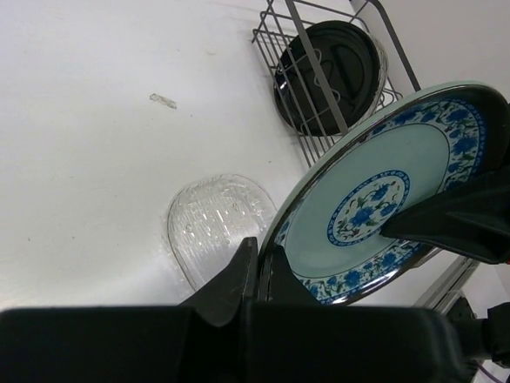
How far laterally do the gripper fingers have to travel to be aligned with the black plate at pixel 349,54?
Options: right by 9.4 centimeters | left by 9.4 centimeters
right by 9.4 centimeters
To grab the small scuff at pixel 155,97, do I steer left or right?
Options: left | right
left
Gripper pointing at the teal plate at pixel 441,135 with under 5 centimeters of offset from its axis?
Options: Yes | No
No
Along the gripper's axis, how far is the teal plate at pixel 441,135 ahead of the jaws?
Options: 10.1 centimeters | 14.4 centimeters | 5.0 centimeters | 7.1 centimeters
5.0 centimeters
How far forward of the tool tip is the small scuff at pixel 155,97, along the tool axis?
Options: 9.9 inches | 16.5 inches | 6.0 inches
9.9 inches
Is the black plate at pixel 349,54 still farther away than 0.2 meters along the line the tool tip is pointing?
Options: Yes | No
Yes
